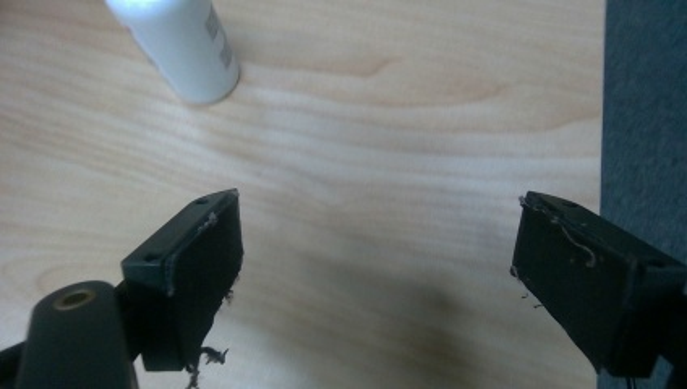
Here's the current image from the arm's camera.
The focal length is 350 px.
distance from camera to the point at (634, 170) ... 27 in.
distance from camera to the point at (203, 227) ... 3 in.
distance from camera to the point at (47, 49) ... 7 in.
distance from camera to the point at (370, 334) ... 5 in.
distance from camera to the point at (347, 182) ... 6 in.
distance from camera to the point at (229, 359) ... 5 in.
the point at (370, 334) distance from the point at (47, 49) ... 8 in.
